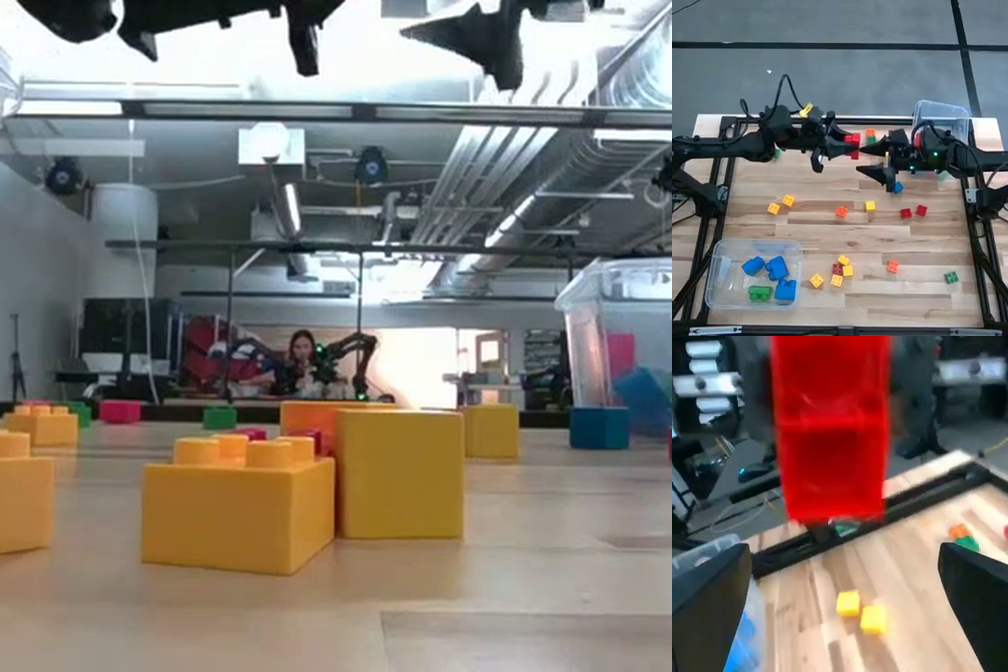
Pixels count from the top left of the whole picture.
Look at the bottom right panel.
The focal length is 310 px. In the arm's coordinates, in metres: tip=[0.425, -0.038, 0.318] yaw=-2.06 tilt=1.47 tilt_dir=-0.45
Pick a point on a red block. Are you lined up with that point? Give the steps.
Red block: at (830, 427)
Spot straight below the gripper: (848, 554)
Error right in the picture ~ 0.009 m (measured parallel to the ground, though from here the point appears left of the landing spot)
Error up in the picture ~ 0.002 m
Picture right, in the arm's axes = (cos(yaw), sin(yaw)) = (cos(-2.06), sin(-2.06)) = (-0.470, -0.883)
Picture up, in the arm's axes = (-sin(yaw), cos(yaw)) = (0.883, -0.470)
Move = error right * picture right + error up * picture up = 0.009 * (-0.470, -0.883) + 0.002 * (0.883, -0.470) = (-0.002, -0.009) m
Target = tip + move = (0.425, -0.038) + (-0.002, -0.009) = (0.423, -0.047) m
Length of the move = sqrt((-0.002)**2 + (-0.009)**2) = 0.009 m
Lined up (within 0.02 m)? 0.009 < 0.02, so yes
